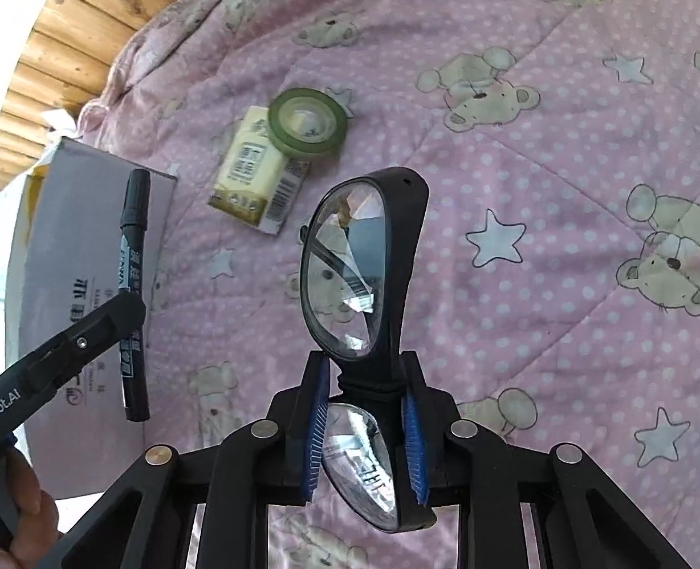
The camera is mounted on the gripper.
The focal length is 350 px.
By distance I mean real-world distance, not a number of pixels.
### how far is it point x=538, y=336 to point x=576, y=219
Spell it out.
Fifty-five millimetres

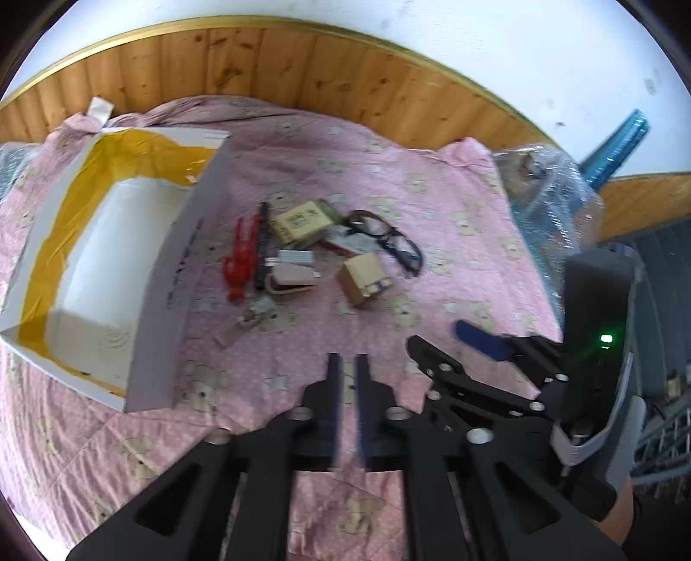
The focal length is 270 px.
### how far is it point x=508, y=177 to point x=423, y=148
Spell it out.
Two hundred twenty-six millimetres

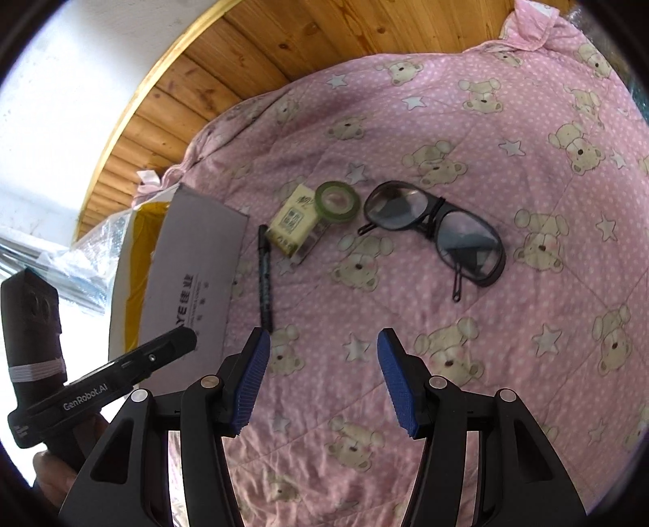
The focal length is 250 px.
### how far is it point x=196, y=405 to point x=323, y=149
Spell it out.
Three hundred millimetres

